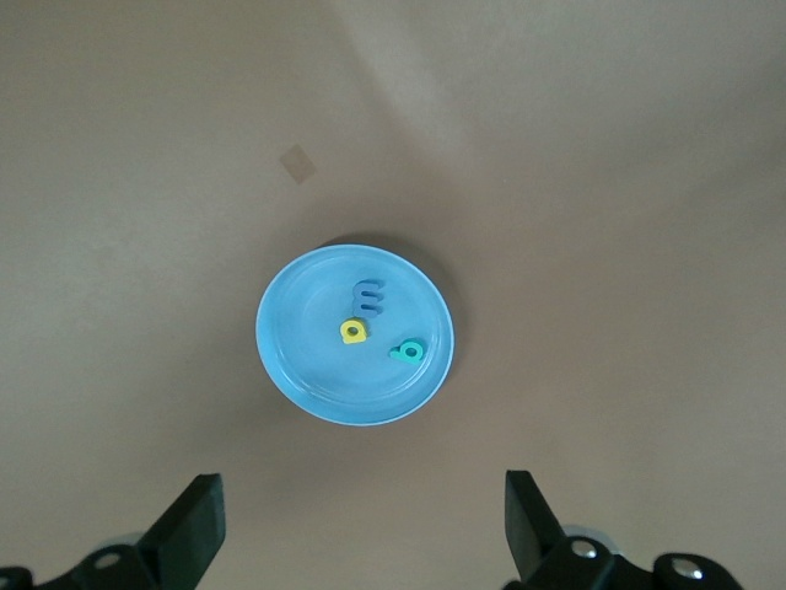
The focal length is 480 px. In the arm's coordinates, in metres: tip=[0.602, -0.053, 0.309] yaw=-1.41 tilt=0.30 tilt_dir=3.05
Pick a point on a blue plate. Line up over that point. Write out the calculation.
Blue plate: at (285, 355)
Going straight down, the gripper lands at: (410, 243)
Error right in the picture: about -0.131 m
Error up in the picture: about -0.118 m
Picture right, in the arm's axes = (cos(yaw), sin(yaw)) = (cos(-1.41), sin(-1.41)) = (0.160, -0.987)
Picture up, in the arm's axes = (-sin(yaw), cos(yaw)) = (0.987, 0.160)
Move = error right * picture right + error up * picture up = -0.131 * (0.160, -0.987) + (-0.118) * (0.987, 0.160) = (-0.137, 0.110) m
Target = tip + move = (0.602, -0.053) + (-0.137, 0.110) = (0.465, 0.057) m
Length of the move = sqrt((-0.137)^2 + 0.110^2) = 0.176 m
Lined up before the move (within 0.02 m)? 0.176 >= 0.02, so no
